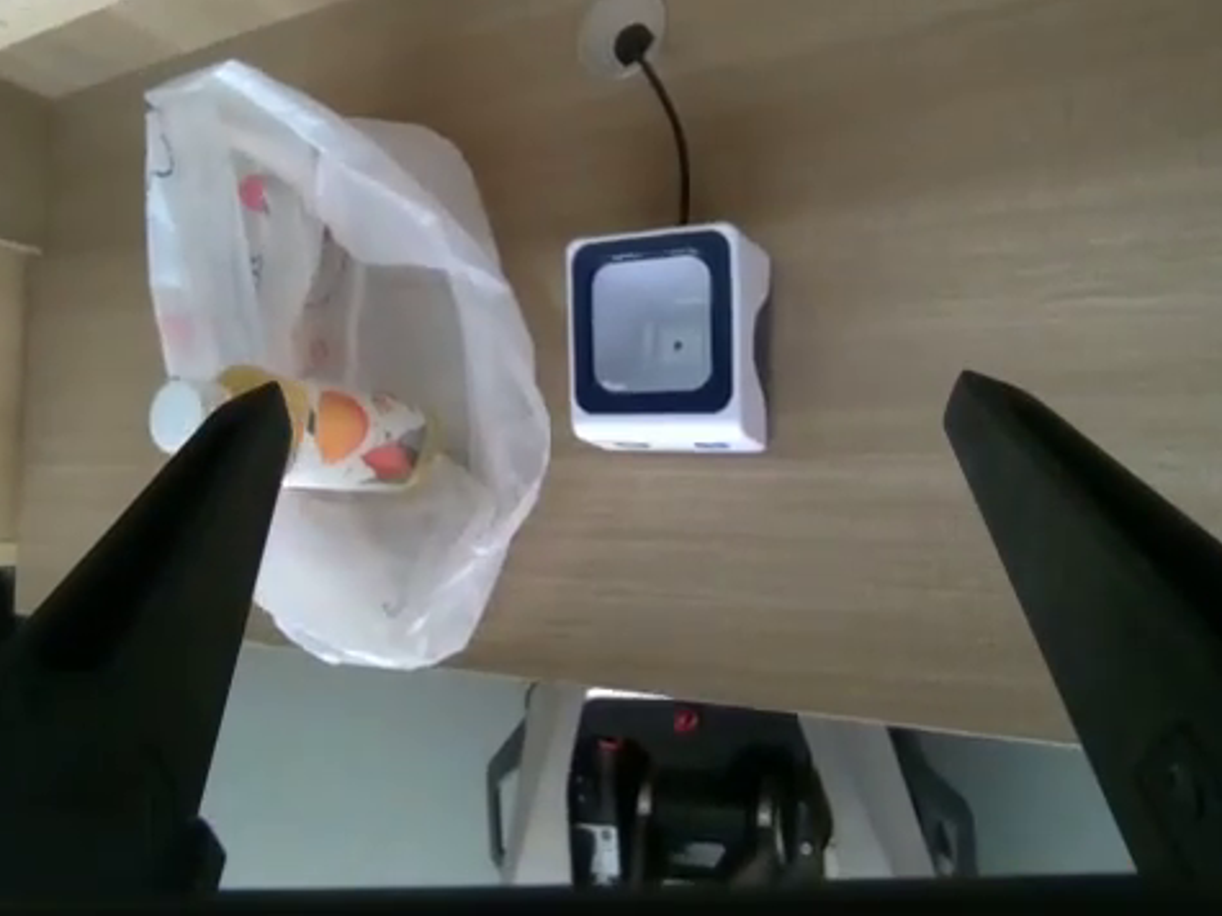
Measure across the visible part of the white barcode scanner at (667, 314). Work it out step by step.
Physical size ≈ 10.9 cm
Opposite edges: (667, 230), (667, 448)
Size in pixels = 448 - 230 = 218 px
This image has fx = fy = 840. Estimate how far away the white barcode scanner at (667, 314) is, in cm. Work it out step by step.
Distance = focal length × physical size / size in pixels = 840 × 10.9 / 218 = 42.0 cm
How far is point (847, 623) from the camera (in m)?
0.416
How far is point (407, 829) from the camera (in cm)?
134.7
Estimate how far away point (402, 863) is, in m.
1.346
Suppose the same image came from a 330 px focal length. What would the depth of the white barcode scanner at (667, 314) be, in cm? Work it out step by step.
Distance = focal length × physical size / size in pixels = 330 × 10.9 / 218 = 16.5 cm
